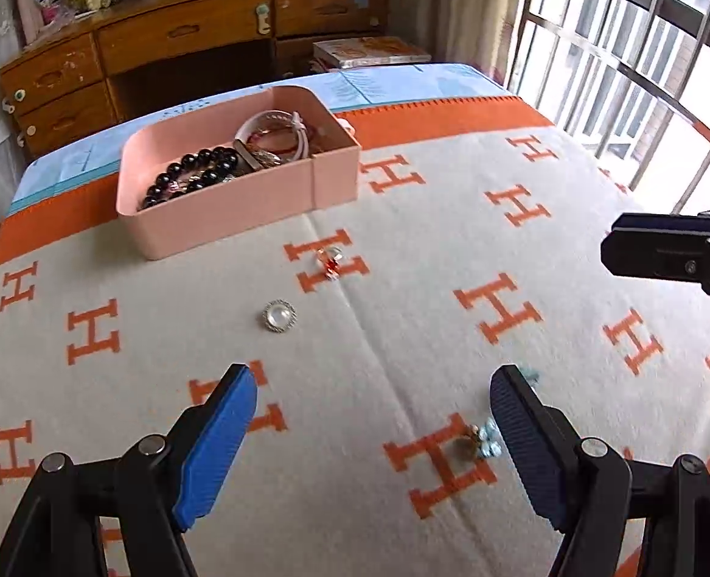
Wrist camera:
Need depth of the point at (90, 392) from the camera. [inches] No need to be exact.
Close to 7 in.
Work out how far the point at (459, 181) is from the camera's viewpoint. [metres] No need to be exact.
It's about 0.31 m away.
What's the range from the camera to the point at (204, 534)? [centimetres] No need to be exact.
15 cm or so.
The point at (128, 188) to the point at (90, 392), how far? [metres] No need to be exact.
My estimate is 0.16 m.
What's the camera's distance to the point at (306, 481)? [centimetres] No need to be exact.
Around 17 cm.
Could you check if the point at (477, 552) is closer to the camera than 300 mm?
yes
